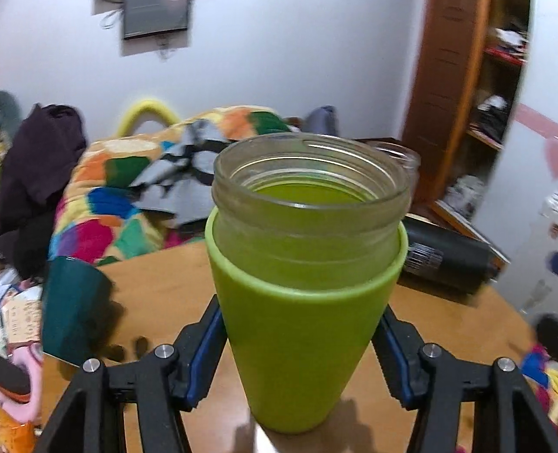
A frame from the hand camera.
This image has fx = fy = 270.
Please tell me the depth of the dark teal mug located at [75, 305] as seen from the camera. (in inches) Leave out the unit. 6.5
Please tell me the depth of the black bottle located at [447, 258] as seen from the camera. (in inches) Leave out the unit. 9.3
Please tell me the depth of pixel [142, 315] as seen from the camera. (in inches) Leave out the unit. 9.2
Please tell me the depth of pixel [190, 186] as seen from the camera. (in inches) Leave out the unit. 18.7
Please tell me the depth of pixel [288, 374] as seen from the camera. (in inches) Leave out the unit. 3.2
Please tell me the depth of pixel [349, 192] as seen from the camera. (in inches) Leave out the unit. 3.4
